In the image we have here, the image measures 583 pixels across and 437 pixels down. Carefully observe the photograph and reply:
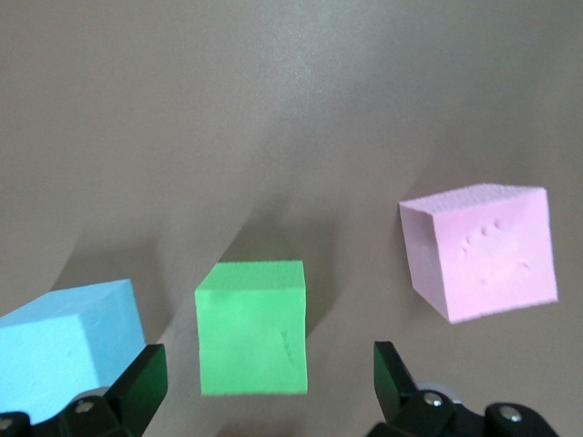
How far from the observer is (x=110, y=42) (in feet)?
0.733

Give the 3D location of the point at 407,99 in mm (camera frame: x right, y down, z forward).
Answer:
(75, -79, 230)

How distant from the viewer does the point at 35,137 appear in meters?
0.232

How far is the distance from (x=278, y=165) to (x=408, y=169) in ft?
0.287

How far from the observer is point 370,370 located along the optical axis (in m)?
0.258

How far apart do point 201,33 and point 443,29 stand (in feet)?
0.506

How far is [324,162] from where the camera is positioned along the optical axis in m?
0.235

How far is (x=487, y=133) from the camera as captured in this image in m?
0.234

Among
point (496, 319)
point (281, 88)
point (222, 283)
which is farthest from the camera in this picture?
point (496, 319)

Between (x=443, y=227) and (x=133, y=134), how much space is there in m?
0.200

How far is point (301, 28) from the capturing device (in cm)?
22.3

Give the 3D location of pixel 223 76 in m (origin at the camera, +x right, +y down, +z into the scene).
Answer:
(-0.045, -0.093, 0.227)

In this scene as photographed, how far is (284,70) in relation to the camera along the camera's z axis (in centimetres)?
22.7

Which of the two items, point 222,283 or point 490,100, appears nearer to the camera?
point 222,283

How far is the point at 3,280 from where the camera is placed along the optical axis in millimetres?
246

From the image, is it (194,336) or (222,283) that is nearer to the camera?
(222,283)

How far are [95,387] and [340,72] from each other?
23.7cm
